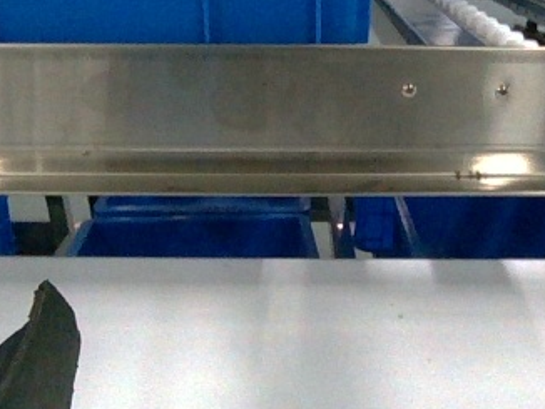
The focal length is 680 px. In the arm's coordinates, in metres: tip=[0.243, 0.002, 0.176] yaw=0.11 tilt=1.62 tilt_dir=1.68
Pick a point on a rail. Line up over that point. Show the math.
Rail: at (290, 116)
Where the gripper would land: below the image
Gap right in the image: about -0.018 m
Gap up in the image: about 0.306 m
Image right, in the arm's axes = (cos(yaw), sin(yaw)) = (cos(0.11), sin(0.11)) = (0.994, 0.110)
Image up, in the arm's axes = (-sin(yaw), cos(yaw)) = (-0.110, 0.994)
Move = gap right * image right + gap up * image up = -0.018 * (0.994, 0.110) + 0.306 * (-0.110, 0.994) = (-0.052, 0.302) m
Target = tip + move = (0.243, 0.002) + (-0.052, 0.302) = (0.191, 0.304) m
Distance to move = sqrt((-0.052)^2 + 0.302^2) = 0.306 m
Lined up before moving (within 0.02 m)? 0.306 >= 0.02, so no
